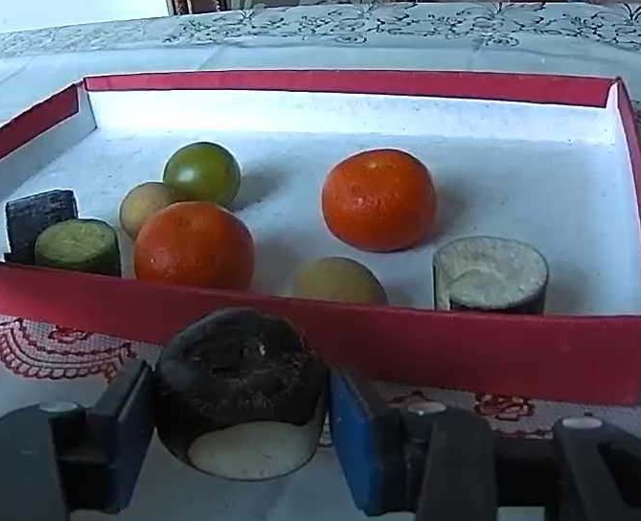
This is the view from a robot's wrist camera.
the point at x=518, y=412 observed depth	20.2cm.
deeper object, the point at x=365, y=155 vs the point at x=480, y=174	The point at x=480, y=174.
the point at x=162, y=315 distance to camera	22.9cm.
more distant of the point at x=67, y=315 / the point at x=235, y=454	The point at x=67, y=315.
